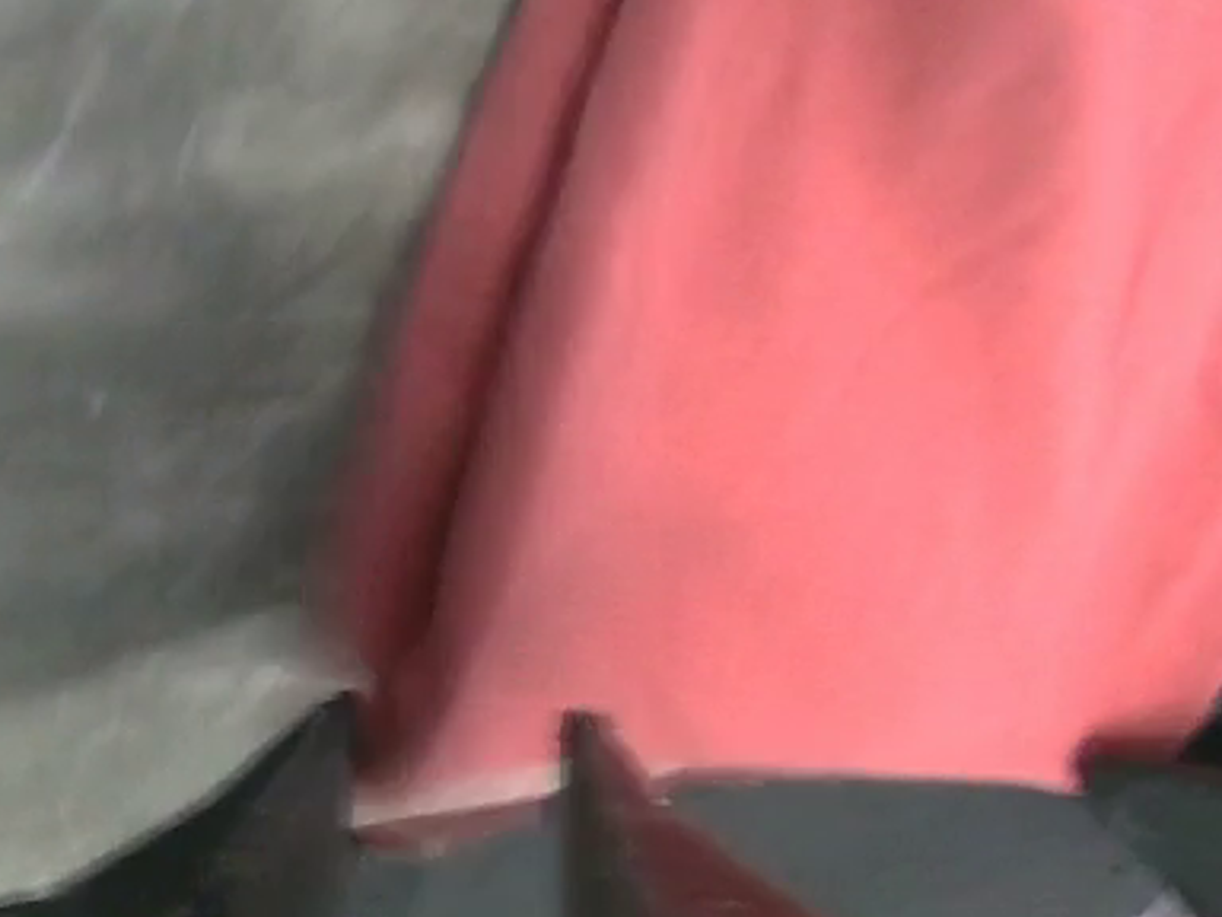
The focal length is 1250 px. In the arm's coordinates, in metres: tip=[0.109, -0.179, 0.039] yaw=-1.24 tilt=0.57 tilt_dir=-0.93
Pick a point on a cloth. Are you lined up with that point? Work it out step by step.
Cloth: pixel (972, 227)
Where the gripper would land: (344, 584)
Gap right in the picture: about 0.091 m
Gap up in the picture: about 0.036 m
Picture right, in the arm's axes = (cos(yaw), sin(yaw)) = (cos(-1.24), sin(-1.24)) = (0.325, -0.946)
Picture up, in the arm's axes = (-sin(yaw), cos(yaw)) = (0.946, 0.325)
Move = gap right * picture right + gap up * picture up = 0.091 * (0.325, -0.946) + 0.036 * (0.946, 0.325) = (0.064, -0.074) m
Target = tip + move = (0.109, -0.179) + (0.064, -0.074) = (0.173, -0.253) m
Length of the move = sqrt(0.064^2 + (-0.074)^2) = 0.098 m
Lined up (within 0.02 m)? 0.098 >= 0.02, so no
